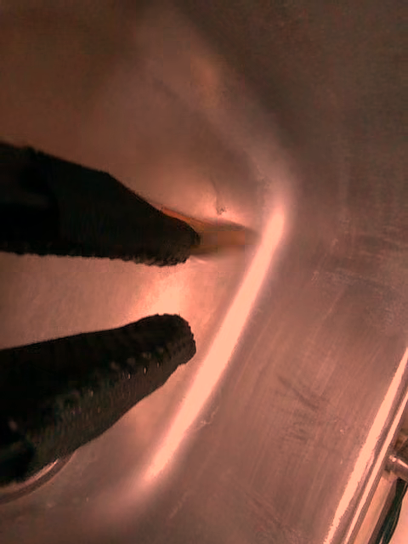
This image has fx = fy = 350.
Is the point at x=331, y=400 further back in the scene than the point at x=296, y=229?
no
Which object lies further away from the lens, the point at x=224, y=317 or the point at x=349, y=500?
the point at x=224, y=317
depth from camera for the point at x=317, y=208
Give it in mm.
~325 mm
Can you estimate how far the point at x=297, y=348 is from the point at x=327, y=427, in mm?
~69 mm
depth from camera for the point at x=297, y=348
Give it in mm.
~313 mm
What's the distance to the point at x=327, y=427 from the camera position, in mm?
~278 mm
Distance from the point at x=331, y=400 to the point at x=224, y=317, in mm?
~126 mm
